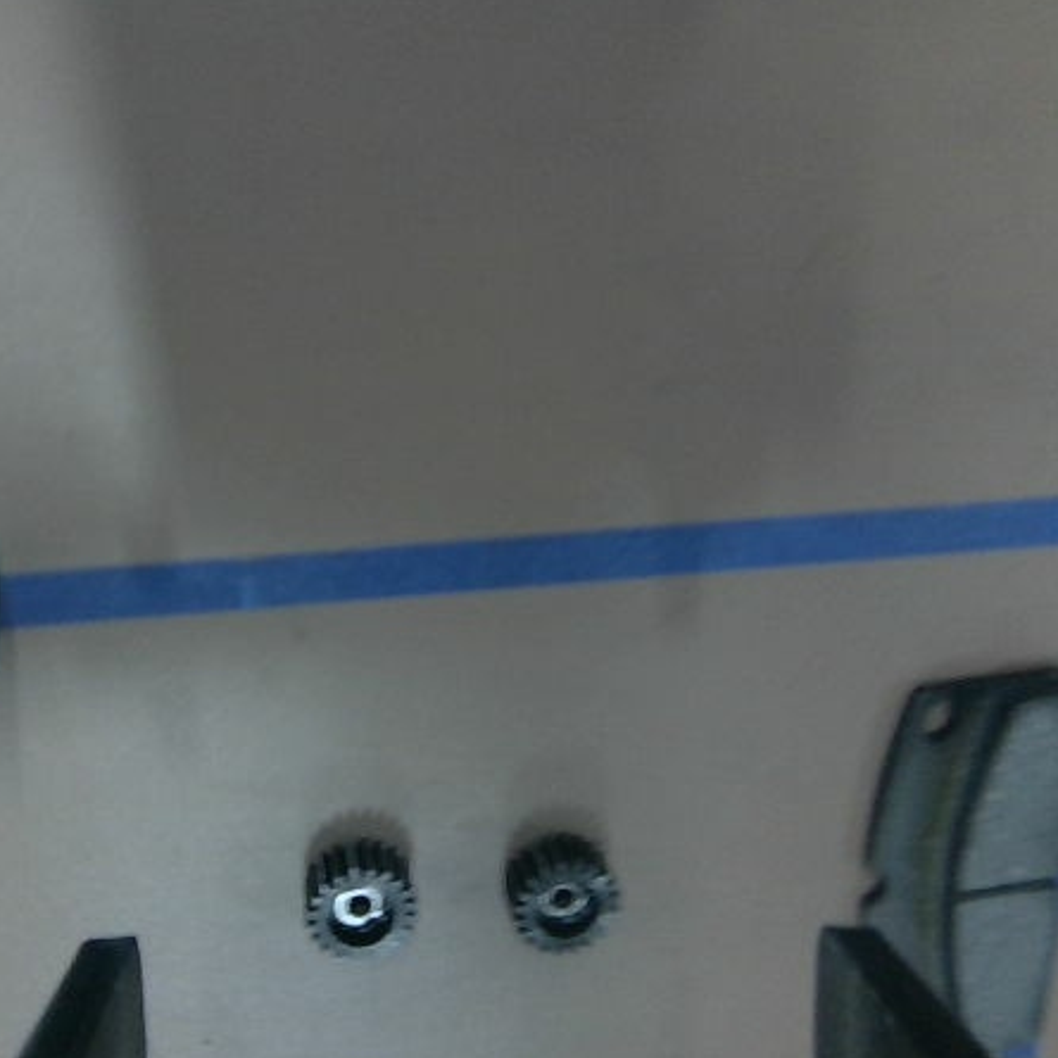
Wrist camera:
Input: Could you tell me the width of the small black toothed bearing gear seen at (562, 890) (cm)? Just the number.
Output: 2.3
